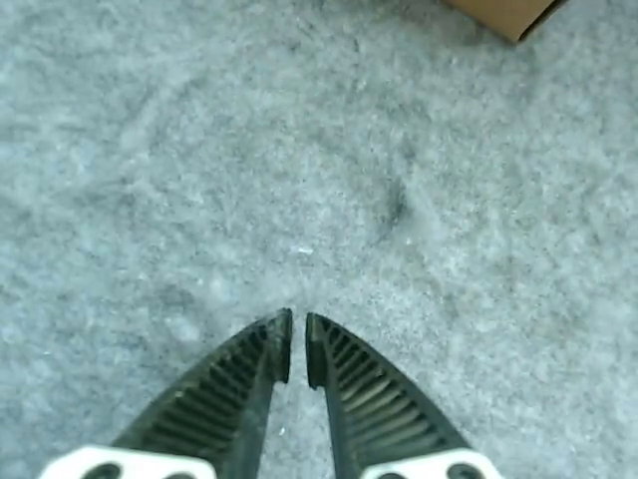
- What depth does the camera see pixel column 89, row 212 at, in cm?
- 13.8 centimetres
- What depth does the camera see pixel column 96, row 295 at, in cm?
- 13.3 centimetres
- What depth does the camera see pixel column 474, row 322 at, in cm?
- 15.6 centimetres
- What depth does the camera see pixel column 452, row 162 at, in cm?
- 17.0 centimetres
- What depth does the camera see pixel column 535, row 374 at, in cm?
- 15.7 centimetres
